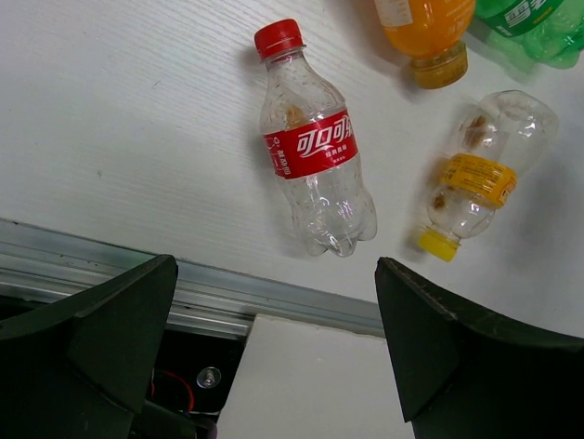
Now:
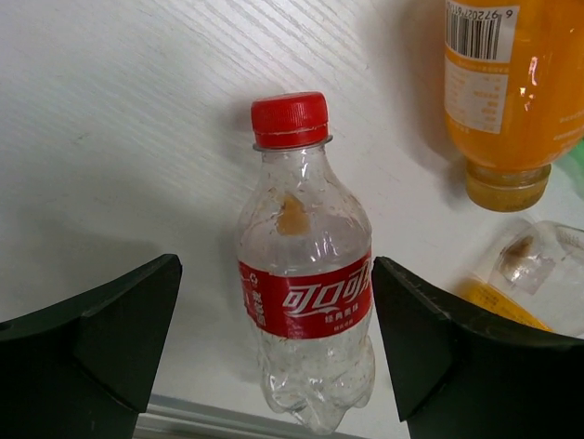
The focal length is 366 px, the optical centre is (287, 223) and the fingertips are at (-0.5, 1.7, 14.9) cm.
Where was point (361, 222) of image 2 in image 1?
[334, 91]
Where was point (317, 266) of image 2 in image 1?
[312, 118]
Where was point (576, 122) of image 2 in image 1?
[456, 1]
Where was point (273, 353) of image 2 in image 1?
[300, 195]
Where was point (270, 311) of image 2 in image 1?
[291, 158]
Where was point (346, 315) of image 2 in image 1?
[339, 152]
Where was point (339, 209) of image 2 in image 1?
[318, 84]
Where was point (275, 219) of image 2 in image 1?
[281, 97]
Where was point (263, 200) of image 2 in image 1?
[272, 92]
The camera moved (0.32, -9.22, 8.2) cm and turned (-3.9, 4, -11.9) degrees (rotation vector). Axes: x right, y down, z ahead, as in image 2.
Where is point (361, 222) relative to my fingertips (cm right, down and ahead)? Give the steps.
Match in image 1: (334, 91)
Lens distortion: small
Without the rotation = (334, 91) rotated by (3.9, -4, 11.9) degrees = (338, 74)
Shift in y = 74 - 222 = -148 px
Pixels from centre = 74 - 223 = -149 px
Depth = (focal length · move down - pixels from centre · move ahead) / shift = (366 · (-9.22) - (-149) · 8.2) / (-148) = (-3374.52 - (-1221.8)) / (-148) = -2152.72 / (-148) = 14.5 cm
Right of the camera = (x - centre x) · depth / focal length = (361 - 287) · 14.5 / 366 = 2.9 cm
Down from the camera = (y - centre y) · depth / focal length = (222 - 223) · 14.5 / 366 = 0.0 cm
From the fingertips = (right, down, depth) - fingertips = (2.9, 0.0, 14.5) - (-0.5, 1.7, 14.9) = (3.4, -1.7, -0.4) cm
Between the fingers? maybe
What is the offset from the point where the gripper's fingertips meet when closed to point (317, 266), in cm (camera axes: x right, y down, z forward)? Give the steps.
Match in image 1: (312, 118)
Lens distortion: small
Without the rotation = (312, 118) rotated by (3.9, -4, 11.9) degrees = (311, 96)
Shift in y = 96 - 266 = -170 px
Pixels from centre = 96 - 223 = -127 px
Depth = (focal length · move down - pixels from centre · move ahead) / shift = (366 · (-9.22) - (-127) · 8.2) / (-170) = (-3374.52 - (-1041.4)) / (-170) = -2333.12 / (-170) = 13.7 cm
Right of the camera = (x - centre x) · depth / focal length = (317 - 287) · 13.7 / 366 = 1.1 cm
Down from the camera = (y - centre y) · depth / focal length = (266 - 223) · 13.7 / 366 = 1.6 cm
From the fingertips = (right, down, depth) - fingertips = (1.1, 1.6, 13.7) - (-0.5, 1.7, 14.9) = (1.6, -0.1, -1.2) cm
Between the fingers? yes
